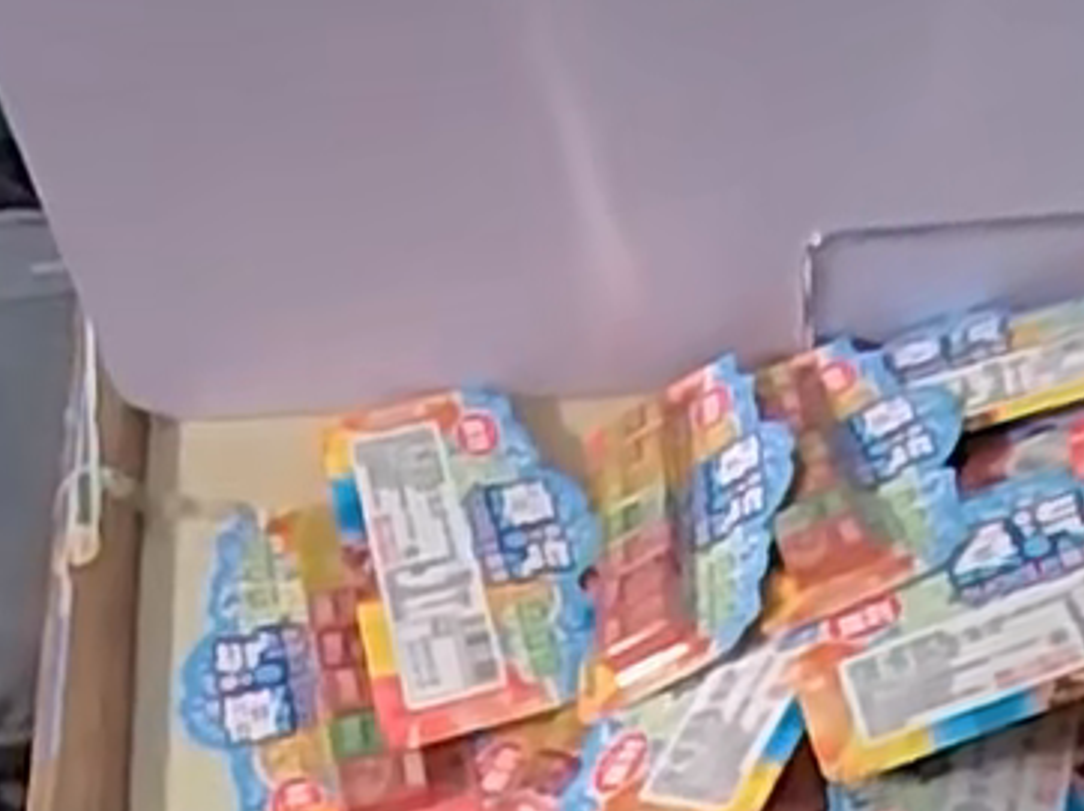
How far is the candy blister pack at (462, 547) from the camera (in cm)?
62.0
